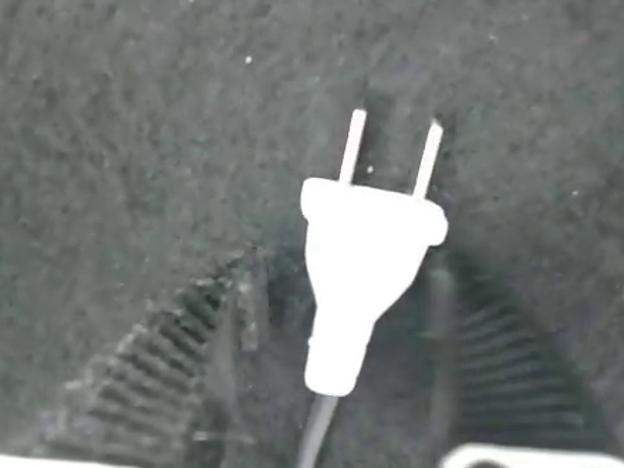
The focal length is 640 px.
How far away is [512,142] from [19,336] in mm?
100

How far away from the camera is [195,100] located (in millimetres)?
109

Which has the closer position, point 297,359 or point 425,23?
point 425,23

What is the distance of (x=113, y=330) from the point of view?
12.8 centimetres

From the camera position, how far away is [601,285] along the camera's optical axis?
0.120 meters

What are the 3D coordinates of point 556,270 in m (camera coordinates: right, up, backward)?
(0.045, -0.007, -0.120)

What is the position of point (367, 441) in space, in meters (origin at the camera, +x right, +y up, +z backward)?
(0.011, -0.042, -0.137)

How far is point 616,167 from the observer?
111 millimetres

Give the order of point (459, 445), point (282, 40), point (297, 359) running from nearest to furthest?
point (459, 445)
point (282, 40)
point (297, 359)

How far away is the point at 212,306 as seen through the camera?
10.8cm

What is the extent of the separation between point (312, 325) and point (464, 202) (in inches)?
1.47

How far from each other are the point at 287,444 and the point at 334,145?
64mm

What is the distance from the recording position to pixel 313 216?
0.370 ft

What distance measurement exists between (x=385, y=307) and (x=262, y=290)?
0.023 meters

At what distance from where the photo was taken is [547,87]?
0.347ft

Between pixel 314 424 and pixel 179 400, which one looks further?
pixel 314 424

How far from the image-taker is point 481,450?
80mm

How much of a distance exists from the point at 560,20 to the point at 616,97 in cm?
1.6

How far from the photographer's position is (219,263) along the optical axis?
0.121 meters

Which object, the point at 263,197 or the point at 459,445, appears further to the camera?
the point at 263,197

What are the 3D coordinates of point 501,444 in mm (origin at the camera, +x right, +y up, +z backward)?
(24, -26, -84)

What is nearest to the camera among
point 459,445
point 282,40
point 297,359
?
point 459,445

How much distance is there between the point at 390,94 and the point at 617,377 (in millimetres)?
72
